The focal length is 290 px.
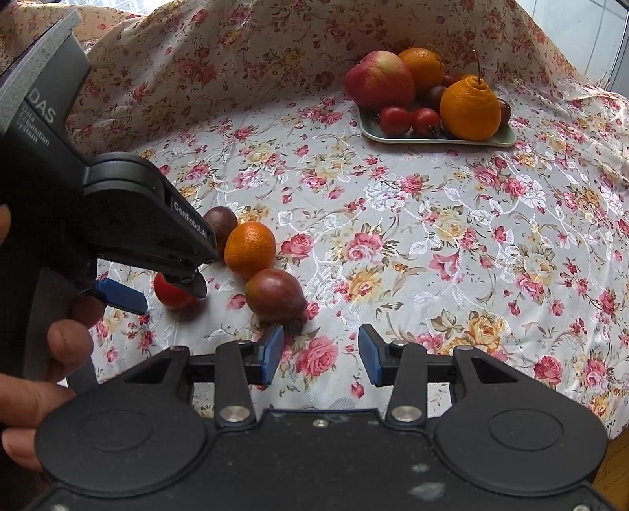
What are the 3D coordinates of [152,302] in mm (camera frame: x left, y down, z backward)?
(136, 35, -205)

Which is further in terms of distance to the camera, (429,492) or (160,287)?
(160,287)

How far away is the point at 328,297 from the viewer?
0.196 metres

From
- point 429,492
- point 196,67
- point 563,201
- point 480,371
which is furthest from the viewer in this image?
point 196,67

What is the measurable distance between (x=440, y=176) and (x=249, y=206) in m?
0.171

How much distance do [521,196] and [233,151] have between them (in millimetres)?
293

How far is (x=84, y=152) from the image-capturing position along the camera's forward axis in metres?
0.315

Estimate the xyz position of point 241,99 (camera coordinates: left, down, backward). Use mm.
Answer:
(106, -206, -332)

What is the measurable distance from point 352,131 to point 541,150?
0.225 metres

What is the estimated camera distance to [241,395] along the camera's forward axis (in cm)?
6.3

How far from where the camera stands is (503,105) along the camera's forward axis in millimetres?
245

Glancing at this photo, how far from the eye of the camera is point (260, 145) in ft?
0.944

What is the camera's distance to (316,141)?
0.283m

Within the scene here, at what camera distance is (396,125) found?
259 millimetres

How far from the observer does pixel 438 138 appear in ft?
0.865

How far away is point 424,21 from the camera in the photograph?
10.44 inches

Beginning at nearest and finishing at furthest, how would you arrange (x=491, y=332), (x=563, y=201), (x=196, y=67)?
(x=491, y=332), (x=563, y=201), (x=196, y=67)

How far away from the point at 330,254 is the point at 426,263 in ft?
0.230

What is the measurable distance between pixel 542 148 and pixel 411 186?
0.643 ft

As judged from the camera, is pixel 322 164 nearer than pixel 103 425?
No

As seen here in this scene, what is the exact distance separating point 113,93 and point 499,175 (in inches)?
19.45

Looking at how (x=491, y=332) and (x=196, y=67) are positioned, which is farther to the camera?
(x=196, y=67)

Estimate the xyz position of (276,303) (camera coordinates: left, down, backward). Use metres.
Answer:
(0.028, 0.027, -0.170)
